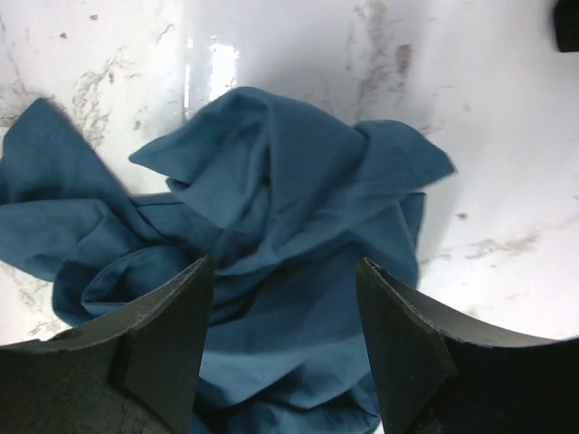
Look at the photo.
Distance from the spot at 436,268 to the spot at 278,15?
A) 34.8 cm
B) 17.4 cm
B
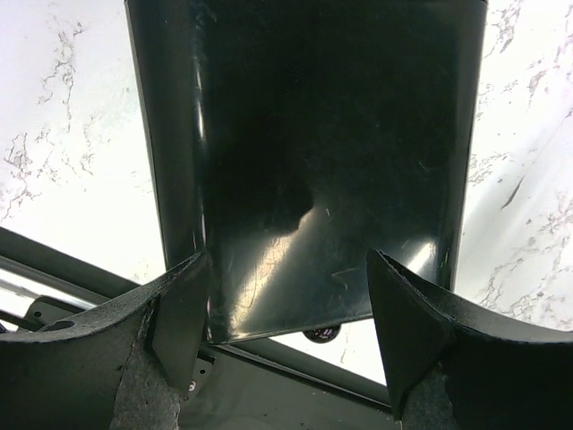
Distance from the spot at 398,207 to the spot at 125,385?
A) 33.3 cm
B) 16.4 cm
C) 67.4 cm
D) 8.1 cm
B
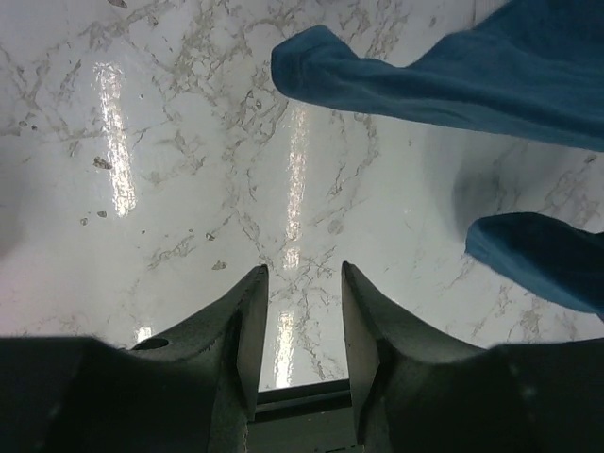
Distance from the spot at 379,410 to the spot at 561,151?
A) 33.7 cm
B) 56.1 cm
A
